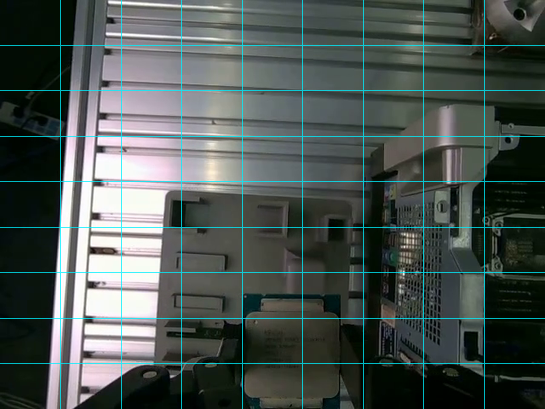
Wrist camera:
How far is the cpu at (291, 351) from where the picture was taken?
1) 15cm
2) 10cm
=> 1)
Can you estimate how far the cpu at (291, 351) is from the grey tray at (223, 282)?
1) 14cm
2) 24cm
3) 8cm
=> 2)
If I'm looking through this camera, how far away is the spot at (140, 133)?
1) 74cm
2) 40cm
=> 2)
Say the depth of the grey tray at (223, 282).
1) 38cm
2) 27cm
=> 1)
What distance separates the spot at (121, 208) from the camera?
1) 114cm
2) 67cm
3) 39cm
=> 3)
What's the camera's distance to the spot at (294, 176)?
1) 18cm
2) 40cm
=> 2)
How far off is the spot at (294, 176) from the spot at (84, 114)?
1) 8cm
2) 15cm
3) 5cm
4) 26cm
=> 4)
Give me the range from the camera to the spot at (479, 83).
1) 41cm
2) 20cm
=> 1)
